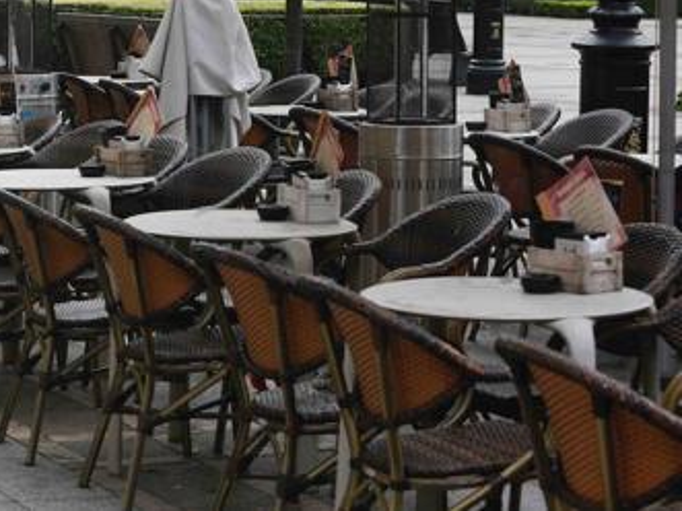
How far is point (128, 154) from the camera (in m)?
10.88
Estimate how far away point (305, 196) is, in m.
8.93
